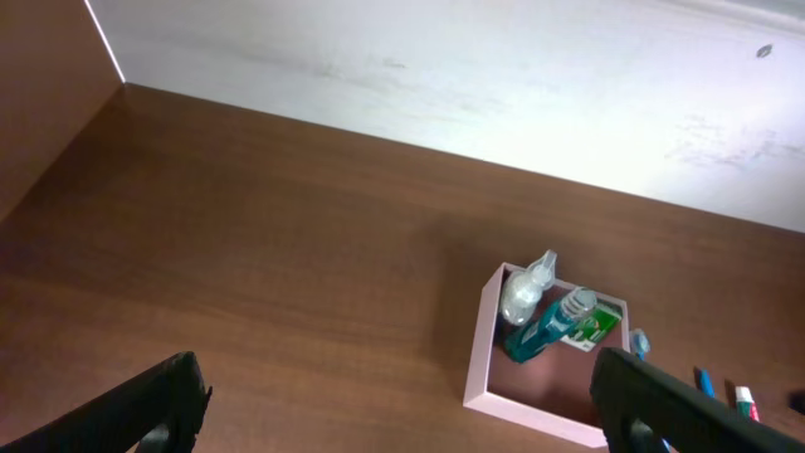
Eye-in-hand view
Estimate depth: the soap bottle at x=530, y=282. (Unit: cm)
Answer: It's about 52.0cm away.
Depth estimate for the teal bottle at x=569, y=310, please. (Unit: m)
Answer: The teal bottle at x=569, y=310 sits about 0.497m away.
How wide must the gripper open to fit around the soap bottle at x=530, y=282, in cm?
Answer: Approximately 4.5cm.
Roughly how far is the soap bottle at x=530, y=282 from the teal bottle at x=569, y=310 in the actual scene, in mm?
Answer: That's roughly 56mm.
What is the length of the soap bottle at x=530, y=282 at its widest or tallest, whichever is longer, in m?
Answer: 0.110m, roughly.
